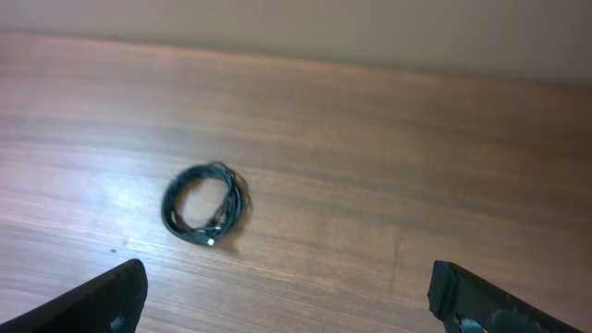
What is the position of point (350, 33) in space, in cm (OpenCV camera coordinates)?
(9.7, -22.4, 50.6)

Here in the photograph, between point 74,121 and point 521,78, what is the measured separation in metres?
0.790

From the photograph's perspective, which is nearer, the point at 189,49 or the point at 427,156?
the point at 427,156

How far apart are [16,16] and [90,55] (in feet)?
0.586

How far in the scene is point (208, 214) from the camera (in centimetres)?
44.1

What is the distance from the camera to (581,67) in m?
0.482

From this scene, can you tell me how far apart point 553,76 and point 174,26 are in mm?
677

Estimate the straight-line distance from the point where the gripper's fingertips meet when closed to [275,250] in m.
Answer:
0.331

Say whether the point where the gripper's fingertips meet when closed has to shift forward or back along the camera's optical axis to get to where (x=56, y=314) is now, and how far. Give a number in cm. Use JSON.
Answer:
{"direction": "back", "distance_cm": 3.4}

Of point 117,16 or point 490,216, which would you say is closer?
point 490,216

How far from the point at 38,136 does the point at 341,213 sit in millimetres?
534

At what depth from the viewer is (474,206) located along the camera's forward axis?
1.402ft

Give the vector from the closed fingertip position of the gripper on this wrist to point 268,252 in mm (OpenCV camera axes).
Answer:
(-33, 85, 318)

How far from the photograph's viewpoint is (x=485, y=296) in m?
0.072

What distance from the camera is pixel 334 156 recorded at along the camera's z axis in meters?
0.472

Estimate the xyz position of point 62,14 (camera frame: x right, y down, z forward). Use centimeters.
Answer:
(-45.3, -29.7, 58.3)

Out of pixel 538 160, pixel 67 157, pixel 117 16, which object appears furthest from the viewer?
pixel 117 16

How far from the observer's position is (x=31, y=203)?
18.21 inches

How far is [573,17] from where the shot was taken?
1.361 feet

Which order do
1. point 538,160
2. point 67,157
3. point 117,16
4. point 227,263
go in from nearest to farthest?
1. point 227,263
2. point 538,160
3. point 67,157
4. point 117,16

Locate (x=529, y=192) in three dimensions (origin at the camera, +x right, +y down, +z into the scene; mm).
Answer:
(344, 39, 432)

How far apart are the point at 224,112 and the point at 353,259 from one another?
318mm

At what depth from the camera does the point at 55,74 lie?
0.578 m

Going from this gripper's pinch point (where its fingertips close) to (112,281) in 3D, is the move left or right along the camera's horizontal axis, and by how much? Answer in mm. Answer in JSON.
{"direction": "left", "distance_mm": 46}

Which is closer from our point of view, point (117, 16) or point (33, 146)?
point (33, 146)

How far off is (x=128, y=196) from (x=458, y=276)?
482mm

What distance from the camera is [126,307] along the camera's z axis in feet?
0.273
